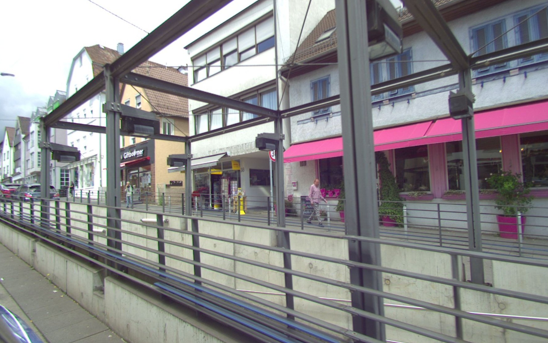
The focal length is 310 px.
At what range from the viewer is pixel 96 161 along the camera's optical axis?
30090mm

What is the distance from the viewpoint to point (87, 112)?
32.0 metres

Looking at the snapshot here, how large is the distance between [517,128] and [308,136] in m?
7.53

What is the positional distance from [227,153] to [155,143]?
9726mm

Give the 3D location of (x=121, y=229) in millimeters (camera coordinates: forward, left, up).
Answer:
(9749, 4847, -1806)

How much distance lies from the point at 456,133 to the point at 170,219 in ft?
26.7

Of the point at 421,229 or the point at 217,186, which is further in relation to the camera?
the point at 217,186

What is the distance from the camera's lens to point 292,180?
14495 mm

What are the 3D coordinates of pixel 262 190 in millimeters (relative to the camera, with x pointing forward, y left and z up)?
(17394, 657, -1048)

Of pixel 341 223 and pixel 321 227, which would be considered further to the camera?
pixel 341 223

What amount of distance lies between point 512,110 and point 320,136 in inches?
258

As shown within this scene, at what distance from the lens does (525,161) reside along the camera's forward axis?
9.02 meters

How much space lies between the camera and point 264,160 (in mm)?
17758

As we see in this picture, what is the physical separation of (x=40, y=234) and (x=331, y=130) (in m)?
10.5

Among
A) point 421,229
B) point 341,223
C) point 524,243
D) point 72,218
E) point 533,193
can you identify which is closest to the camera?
point 524,243

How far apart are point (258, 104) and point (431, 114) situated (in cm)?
777

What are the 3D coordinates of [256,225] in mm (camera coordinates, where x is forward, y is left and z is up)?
(11743, 672, -1974)

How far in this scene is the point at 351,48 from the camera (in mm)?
1405

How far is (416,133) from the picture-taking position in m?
9.71

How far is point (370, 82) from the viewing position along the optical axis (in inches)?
59.2

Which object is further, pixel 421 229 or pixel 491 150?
pixel 491 150

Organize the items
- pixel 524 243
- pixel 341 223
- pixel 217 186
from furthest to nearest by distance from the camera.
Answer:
pixel 217 186, pixel 341 223, pixel 524 243

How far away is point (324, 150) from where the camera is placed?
460 inches
